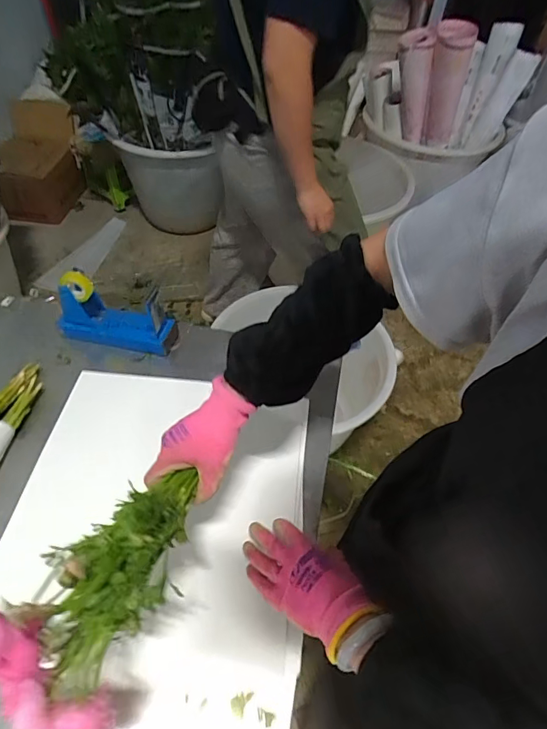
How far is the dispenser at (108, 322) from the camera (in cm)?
75.5
